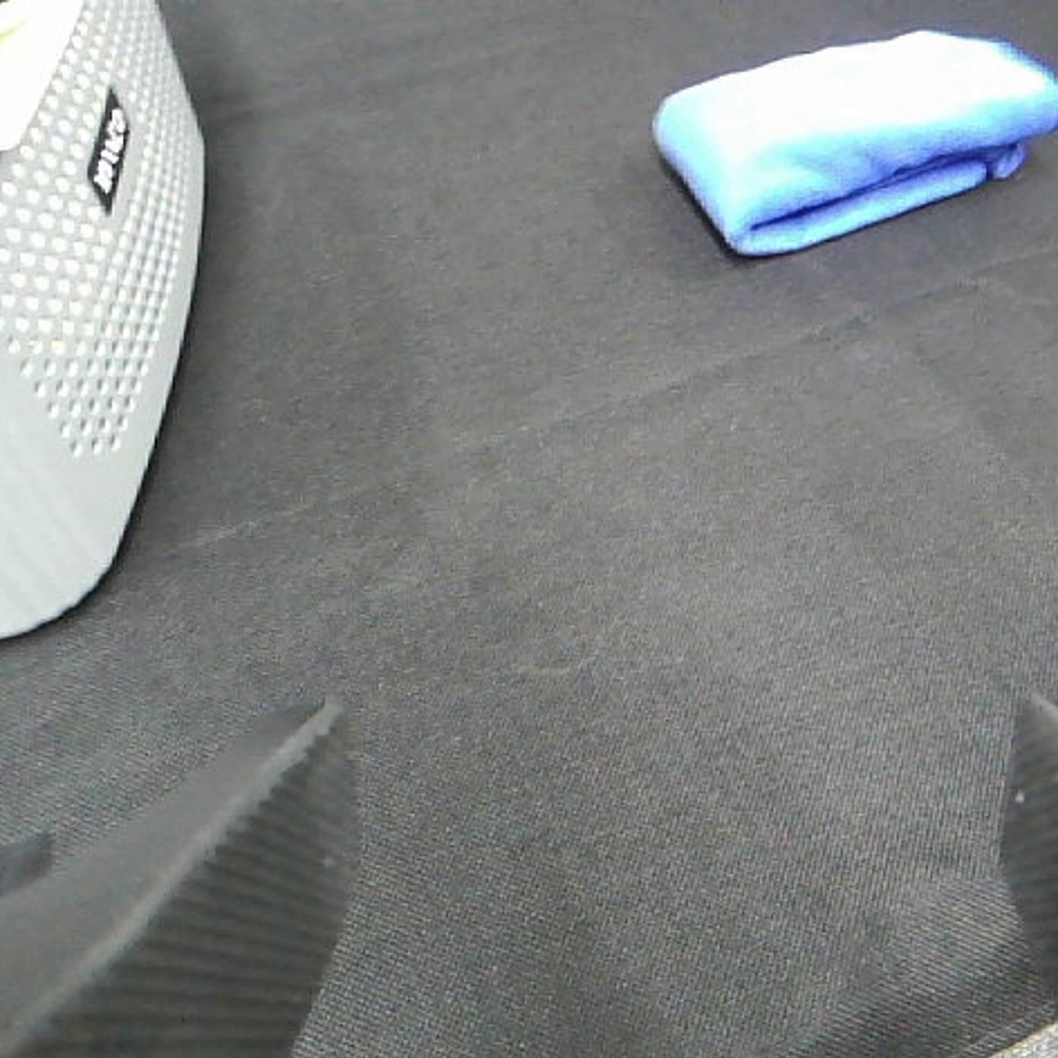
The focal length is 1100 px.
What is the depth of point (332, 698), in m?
0.395
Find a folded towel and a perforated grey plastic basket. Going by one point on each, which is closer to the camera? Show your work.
Folded towel: pixel (864, 131), depth ≈ 52.8 cm
Perforated grey plastic basket: pixel (59, 339), depth ≈ 38.7 cm
Depths: 38.7 < 52.8
Answer: perforated grey plastic basket
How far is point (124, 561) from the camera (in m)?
0.432
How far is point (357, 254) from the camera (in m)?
0.545
